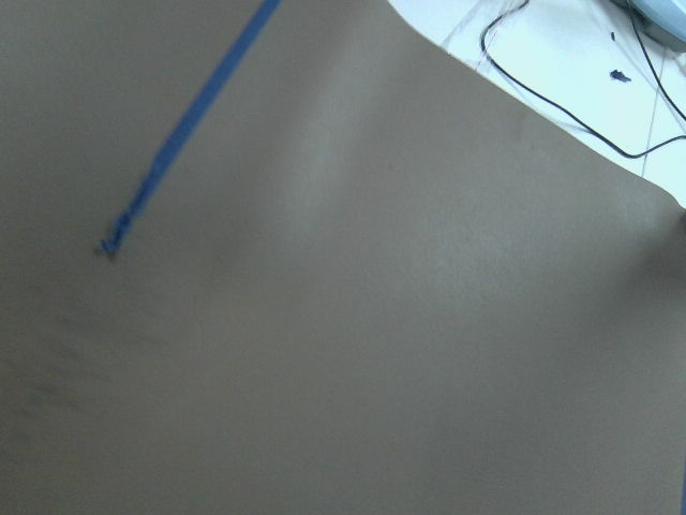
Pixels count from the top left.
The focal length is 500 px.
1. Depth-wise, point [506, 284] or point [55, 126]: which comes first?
Point [55, 126].
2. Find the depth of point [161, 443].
244 millimeters.
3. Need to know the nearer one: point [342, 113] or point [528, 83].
Point [342, 113].
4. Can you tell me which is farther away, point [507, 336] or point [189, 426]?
Point [507, 336].
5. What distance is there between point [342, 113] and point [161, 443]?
227 millimeters.
